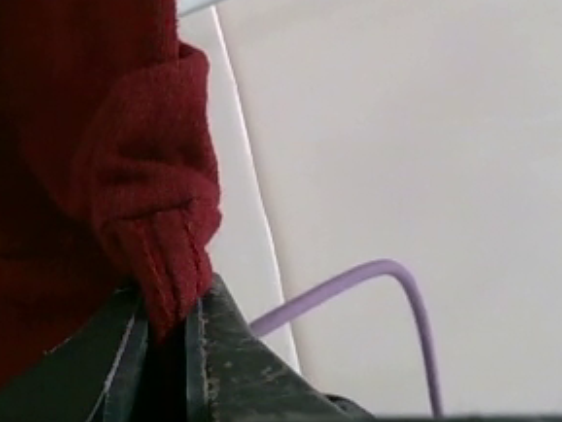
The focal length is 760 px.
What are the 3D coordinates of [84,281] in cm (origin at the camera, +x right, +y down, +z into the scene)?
(-4.1, 1.5, 15.6)

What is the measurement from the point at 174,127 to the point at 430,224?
65.3 cm

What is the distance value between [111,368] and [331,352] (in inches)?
29.08

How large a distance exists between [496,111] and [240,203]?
10.81 inches

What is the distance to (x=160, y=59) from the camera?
0.132 m

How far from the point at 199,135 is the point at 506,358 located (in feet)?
2.231

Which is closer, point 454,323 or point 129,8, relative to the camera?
point 129,8

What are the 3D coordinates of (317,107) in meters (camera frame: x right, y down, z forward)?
(0.036, -0.105, 0.781)

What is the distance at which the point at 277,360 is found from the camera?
0.097 m

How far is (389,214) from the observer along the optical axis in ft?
2.532

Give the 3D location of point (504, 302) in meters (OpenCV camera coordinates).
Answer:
(0.209, 0.086, 0.745)

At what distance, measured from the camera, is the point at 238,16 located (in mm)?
797

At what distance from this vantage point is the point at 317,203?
795 millimetres

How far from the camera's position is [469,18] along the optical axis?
2.367ft

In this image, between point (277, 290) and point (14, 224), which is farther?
point (277, 290)

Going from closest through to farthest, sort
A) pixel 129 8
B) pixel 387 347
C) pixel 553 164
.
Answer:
pixel 129 8
pixel 553 164
pixel 387 347

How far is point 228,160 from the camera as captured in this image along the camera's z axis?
2.690ft

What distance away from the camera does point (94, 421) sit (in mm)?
75

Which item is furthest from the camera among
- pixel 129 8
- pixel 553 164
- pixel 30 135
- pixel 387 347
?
pixel 387 347

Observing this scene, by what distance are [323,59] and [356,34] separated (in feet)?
0.135

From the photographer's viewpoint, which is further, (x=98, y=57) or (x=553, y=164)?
(x=553, y=164)

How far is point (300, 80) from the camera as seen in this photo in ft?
2.570
